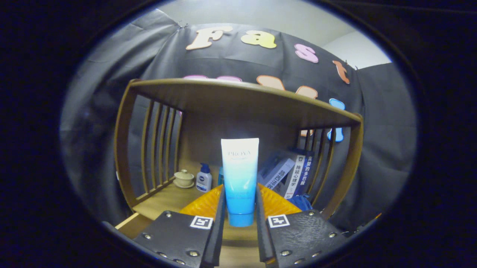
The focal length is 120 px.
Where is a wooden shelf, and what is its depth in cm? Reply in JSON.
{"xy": [238, 100], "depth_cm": 25.9}
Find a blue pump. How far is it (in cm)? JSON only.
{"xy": [204, 178], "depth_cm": 43.2}
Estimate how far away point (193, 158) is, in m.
0.521
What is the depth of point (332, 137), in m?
0.292
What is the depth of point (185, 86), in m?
0.192
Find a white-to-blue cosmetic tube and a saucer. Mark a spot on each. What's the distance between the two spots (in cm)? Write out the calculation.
White-to-blue cosmetic tube: pixel (240, 178), depth ~ 12.0 cm
Saucer: pixel (181, 187), depth ~ 41.9 cm
Offset in the image plane ~ 29.9 cm
Depth offset = 41.9 - 12.0 = 29.9 cm
Total distance = sqrt(offset in the image plane**2 + depth offset**2) = sqrt(29.9**2 + 29.9**2) = 42.3 cm
